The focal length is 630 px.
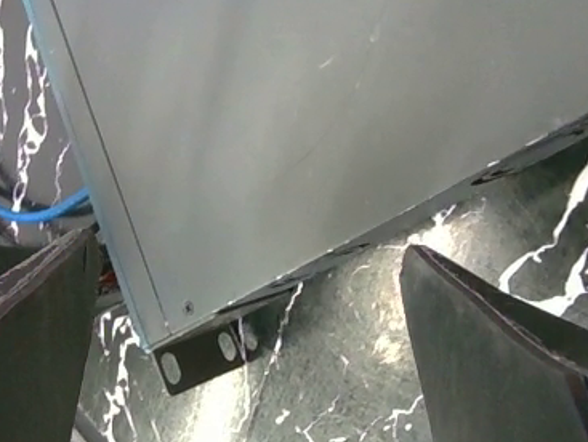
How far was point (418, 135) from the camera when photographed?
163 millimetres

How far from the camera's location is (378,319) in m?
0.227

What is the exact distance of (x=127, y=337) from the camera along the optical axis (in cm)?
32.2

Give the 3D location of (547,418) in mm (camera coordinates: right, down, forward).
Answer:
(30, 23, 78)

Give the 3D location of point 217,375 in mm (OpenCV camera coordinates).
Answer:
(-32, 64, 265)

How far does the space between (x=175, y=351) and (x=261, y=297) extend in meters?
0.051

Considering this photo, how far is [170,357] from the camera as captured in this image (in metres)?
0.255

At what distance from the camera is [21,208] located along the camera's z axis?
1.229 ft

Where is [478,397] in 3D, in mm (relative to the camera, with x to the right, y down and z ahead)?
(29, 28, 102)

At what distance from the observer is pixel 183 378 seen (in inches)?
10.15

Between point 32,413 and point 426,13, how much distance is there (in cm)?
12.7

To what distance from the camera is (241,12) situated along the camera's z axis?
0.195 m

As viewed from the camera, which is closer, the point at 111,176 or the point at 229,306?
the point at 229,306

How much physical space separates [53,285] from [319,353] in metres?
0.147

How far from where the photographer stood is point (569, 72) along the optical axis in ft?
0.458

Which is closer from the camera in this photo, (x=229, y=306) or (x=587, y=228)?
(x=587, y=228)

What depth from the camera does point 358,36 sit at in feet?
0.562

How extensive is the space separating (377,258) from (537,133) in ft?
0.293

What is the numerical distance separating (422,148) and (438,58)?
0.90 inches

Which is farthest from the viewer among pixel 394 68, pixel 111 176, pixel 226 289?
pixel 111 176

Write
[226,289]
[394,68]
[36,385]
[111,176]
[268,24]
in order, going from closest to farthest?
[36,385] → [394,68] → [268,24] → [226,289] → [111,176]

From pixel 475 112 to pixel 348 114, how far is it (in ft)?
0.119

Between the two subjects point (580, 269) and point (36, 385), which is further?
point (580, 269)
